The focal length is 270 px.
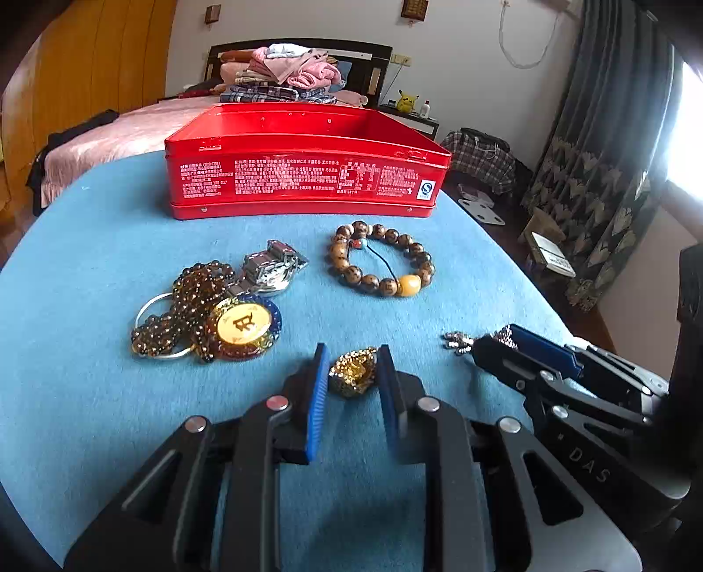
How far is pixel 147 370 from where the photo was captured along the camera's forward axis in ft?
0.32

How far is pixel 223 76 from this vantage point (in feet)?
4.09

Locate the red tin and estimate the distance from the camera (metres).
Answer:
[308, 176], 0.192 metres

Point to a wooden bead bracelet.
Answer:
(380, 259)

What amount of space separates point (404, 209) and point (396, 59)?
232.4cm

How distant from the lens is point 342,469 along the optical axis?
89 mm

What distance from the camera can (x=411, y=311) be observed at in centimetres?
15.8

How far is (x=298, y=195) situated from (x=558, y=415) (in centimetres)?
21.3

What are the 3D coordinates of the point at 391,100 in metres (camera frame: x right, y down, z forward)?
(0.317, -1.558, 1.837)

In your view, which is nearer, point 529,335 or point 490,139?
point 529,335

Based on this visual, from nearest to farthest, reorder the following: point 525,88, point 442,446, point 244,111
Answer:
point 442,446 < point 244,111 < point 525,88

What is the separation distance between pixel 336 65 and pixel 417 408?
2089 millimetres

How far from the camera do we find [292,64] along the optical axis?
933 millimetres

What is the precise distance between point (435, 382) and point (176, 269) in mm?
165

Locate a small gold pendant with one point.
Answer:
[354,372]

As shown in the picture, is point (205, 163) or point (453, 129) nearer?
point (205, 163)

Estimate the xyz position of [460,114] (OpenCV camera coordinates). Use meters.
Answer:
(0.905, -1.471, 1.807)

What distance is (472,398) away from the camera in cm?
12.0

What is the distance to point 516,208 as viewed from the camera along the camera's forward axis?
1891 mm

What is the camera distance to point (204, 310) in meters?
0.12

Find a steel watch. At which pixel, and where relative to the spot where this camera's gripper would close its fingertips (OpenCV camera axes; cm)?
(273, 268), offset (-4.4, -4.6, 1.5)

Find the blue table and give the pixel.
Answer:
(88,246)
